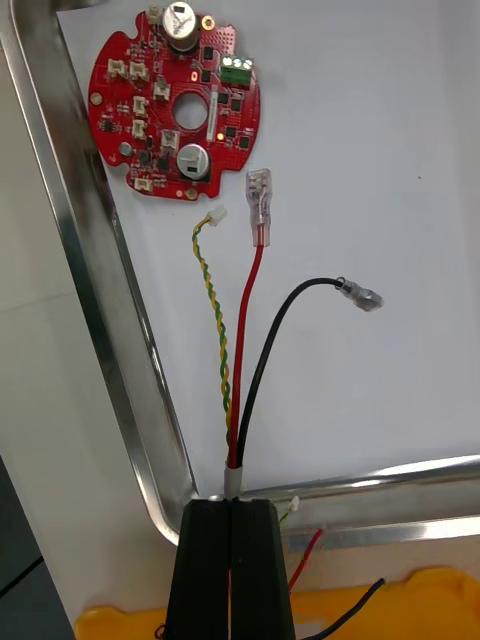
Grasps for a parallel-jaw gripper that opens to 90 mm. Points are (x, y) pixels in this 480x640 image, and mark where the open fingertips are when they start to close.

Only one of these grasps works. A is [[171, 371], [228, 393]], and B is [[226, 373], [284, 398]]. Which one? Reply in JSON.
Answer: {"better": "B", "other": "misses"}

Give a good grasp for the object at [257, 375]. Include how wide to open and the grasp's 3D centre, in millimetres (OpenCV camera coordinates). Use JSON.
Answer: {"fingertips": [[235, 369], [280, 387]], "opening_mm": 22, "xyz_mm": [12, 26, 180]}

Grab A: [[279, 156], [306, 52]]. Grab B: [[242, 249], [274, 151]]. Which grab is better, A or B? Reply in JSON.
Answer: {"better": "B", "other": "misses"}

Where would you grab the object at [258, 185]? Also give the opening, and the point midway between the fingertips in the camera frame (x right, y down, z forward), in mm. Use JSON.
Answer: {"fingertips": [[207, 205], [306, 227]], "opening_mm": 49, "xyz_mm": [12, -49, 188]}

